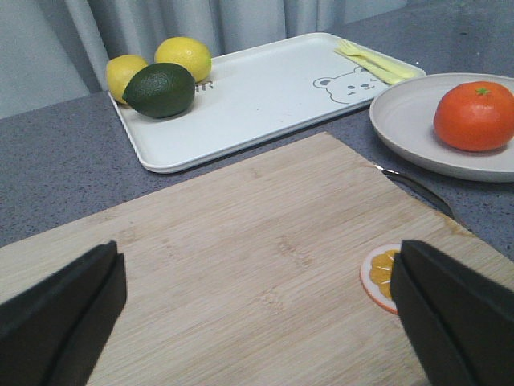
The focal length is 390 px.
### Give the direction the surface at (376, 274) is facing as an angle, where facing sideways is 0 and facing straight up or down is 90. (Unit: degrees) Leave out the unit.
84

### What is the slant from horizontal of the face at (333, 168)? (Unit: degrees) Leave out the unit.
1

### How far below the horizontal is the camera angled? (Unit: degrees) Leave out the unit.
39

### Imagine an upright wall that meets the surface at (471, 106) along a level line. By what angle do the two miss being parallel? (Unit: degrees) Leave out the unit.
53

